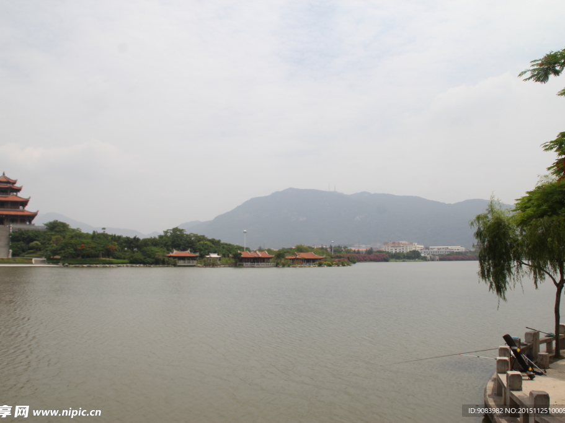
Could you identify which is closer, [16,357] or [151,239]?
[16,357]

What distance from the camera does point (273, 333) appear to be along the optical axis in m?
16.6

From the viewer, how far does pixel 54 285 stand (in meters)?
33.9

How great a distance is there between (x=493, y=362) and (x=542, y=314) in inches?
488

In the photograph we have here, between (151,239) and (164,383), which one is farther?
(151,239)

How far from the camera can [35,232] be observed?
66.9 m

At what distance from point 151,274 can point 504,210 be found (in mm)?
49524

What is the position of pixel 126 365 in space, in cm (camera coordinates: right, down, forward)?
(-492, 487, 1216)

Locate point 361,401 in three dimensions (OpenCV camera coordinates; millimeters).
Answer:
(1938, 4658, 9350)

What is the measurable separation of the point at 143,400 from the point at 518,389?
825 centimetres

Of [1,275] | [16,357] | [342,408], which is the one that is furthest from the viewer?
[1,275]

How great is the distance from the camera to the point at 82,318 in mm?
19585

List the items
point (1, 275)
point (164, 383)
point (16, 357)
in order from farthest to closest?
1. point (1, 275)
2. point (16, 357)
3. point (164, 383)

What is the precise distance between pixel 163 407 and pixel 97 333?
8.95 metres

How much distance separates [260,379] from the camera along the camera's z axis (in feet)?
35.7

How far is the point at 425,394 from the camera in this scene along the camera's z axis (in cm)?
963

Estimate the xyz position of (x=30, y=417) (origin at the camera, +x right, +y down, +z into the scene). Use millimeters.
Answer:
(-5642, 4617, 8621)

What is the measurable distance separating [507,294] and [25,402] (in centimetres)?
3298

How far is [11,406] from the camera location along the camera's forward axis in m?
9.06

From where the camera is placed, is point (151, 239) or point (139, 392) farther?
point (151, 239)

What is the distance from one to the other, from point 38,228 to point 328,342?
70.4 metres

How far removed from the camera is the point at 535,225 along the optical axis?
10023 millimetres

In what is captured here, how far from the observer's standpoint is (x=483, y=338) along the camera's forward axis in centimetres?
1560
